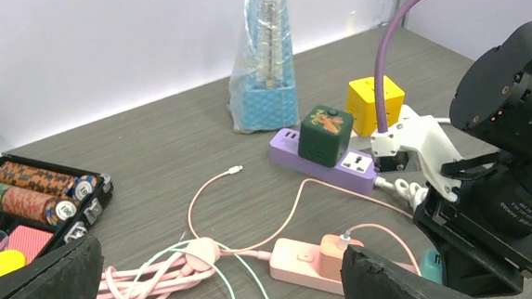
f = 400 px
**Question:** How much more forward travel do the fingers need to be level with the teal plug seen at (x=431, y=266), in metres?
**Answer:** Roughly 0.117 m

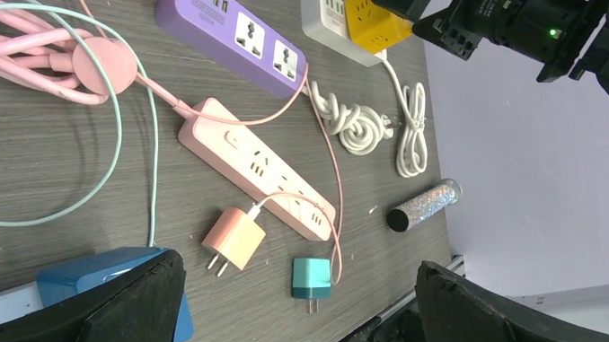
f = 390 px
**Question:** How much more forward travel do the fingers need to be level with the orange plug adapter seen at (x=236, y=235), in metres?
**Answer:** Roughly 0.126 m

